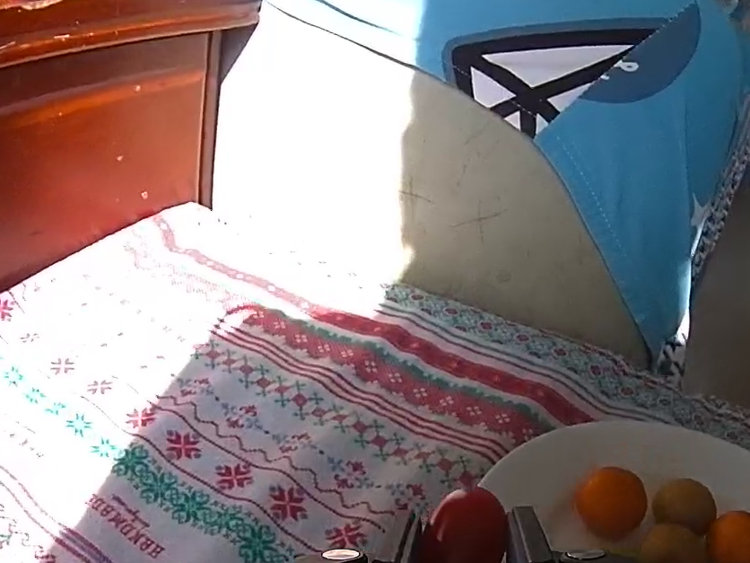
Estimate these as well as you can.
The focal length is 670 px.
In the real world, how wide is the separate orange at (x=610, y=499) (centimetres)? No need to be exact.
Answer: 3
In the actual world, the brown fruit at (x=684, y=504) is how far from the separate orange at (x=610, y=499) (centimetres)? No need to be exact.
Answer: 3
